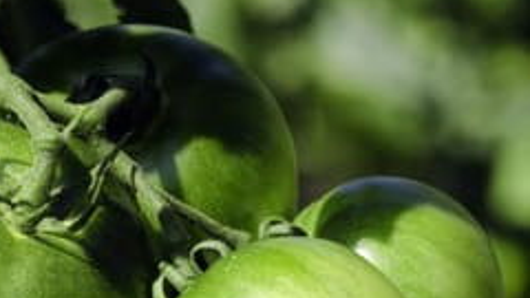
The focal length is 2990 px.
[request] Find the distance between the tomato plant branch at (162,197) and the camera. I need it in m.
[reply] 0.585 metres.
